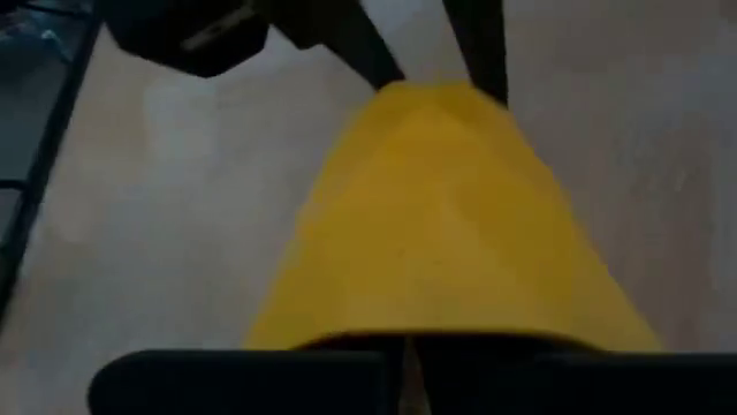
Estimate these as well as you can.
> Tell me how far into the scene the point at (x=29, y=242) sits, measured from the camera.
Somewhere near 8.7 inches.
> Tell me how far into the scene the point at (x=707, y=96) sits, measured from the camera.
Somewhere near 7.0 inches.
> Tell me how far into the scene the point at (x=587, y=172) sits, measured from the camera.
Somewhere near 6.7 inches.
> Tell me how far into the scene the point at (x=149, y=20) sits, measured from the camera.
Somewhere near 5.3 inches.
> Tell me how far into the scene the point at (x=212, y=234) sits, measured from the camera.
Somewhere near 7.8 inches.
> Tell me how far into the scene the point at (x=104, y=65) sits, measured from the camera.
Somewhere near 12.9 inches.
